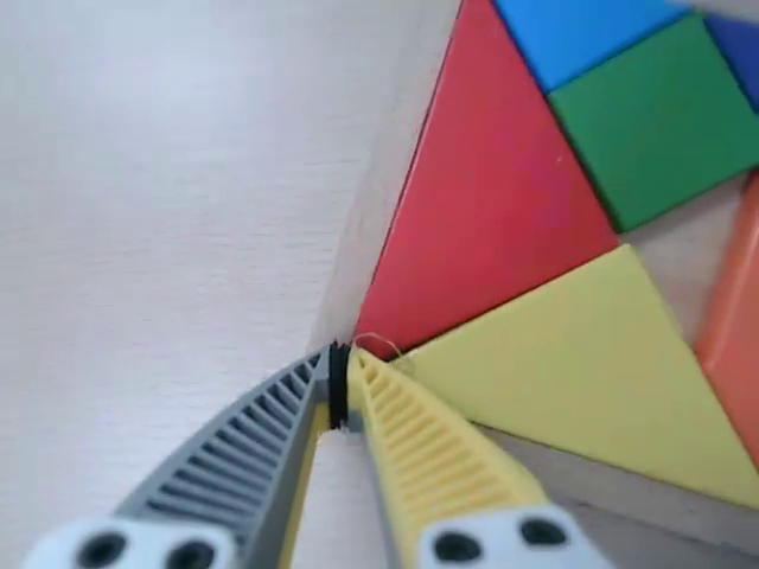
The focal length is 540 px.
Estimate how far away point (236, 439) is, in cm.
9.4
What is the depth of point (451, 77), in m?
0.144
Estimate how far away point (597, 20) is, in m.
0.137
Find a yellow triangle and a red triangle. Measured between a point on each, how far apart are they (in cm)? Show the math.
Yellow triangle: pixel (569, 379), depth ≈ 13.1 cm
Red triangle: pixel (486, 213), depth ≈ 13.9 cm
Gap in the image plane ≈ 4.5 cm
Depth gap = 13.9 - 13.1 = 0.8 cm
Straight-line distance = sqrt(gap in the image plane^2 + depth gap^2) = sqrt(4.5^2 + 0.8^2) = 4.6 cm
